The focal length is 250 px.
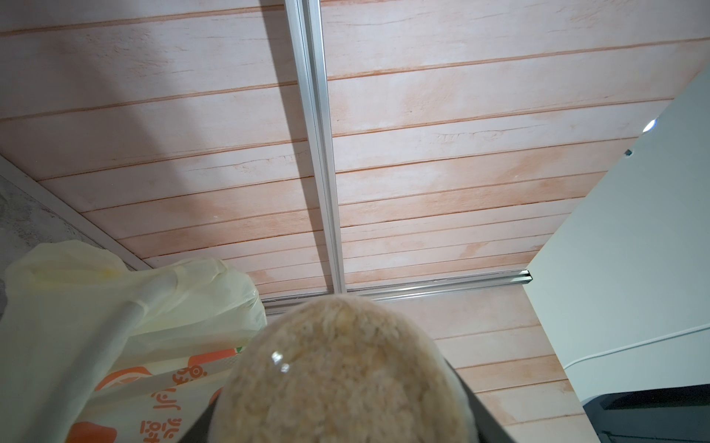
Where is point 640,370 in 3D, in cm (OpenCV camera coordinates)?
(165.5, 76.0, 140.3)

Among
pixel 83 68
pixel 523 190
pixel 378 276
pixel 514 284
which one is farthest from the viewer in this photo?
pixel 514 284

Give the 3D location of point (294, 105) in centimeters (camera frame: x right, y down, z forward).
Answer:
(-6.9, -14.6, 31.7)

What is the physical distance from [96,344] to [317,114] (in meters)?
0.265

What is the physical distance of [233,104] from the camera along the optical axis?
1.007 feet

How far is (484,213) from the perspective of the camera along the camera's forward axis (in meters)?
0.544

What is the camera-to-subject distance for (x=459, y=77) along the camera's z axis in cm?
32.2

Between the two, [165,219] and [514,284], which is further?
[514,284]

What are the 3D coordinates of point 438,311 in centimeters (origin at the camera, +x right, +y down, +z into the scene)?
(26.1, 23.1, 72.0)

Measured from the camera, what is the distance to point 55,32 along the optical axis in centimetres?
23.4

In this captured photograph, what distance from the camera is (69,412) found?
0.083 metres

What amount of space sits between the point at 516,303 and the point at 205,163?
848 mm

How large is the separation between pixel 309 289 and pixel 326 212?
35.8 cm

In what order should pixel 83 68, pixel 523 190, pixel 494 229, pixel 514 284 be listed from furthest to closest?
pixel 514 284 > pixel 494 229 > pixel 523 190 > pixel 83 68

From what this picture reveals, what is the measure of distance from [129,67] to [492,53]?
1.355ft

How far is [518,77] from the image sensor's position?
13.12 inches

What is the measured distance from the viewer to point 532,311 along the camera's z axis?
2.359 ft

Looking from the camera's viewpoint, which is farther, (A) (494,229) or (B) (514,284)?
(B) (514,284)

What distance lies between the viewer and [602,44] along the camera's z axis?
0.316 m

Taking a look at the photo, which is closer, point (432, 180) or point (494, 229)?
point (432, 180)

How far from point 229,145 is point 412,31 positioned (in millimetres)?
267

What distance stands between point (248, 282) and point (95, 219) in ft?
1.183

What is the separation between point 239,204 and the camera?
0.435 metres
